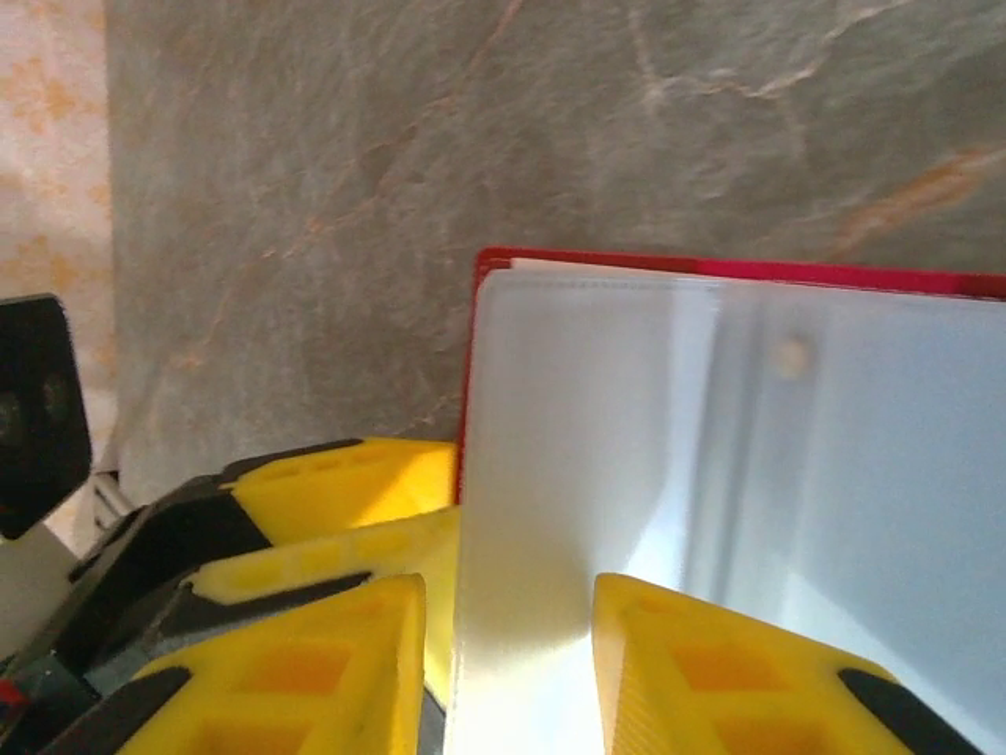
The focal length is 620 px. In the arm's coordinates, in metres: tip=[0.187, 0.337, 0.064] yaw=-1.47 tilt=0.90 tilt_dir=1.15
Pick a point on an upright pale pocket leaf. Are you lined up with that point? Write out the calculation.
Upright pale pocket leaf: pixel (629, 427)
Going straight down, the gripper lands at: (580, 576)
Error right in the picture: about 0.002 m
Error up in the picture: about 0.025 m
Picture right, in the arm's axes = (cos(yaw), sin(yaw)) = (cos(-1.47), sin(-1.47)) = (0.101, -0.995)
Picture up, in the arm's axes = (-sin(yaw), cos(yaw)) = (0.995, 0.101)
Move = error right * picture right + error up * picture up = 0.002 * (0.101, -0.995) + 0.025 * (0.995, 0.101) = (0.025, 0.001) m
New position = tip + move = (0.187, 0.337) + (0.025, 0.001) = (0.212, 0.338) m
Distance to move = sqrt(0.025^2 + 0.001^2) = 0.025 m
Lined up (within 0.02 m)? 0.025 >= 0.02, so no
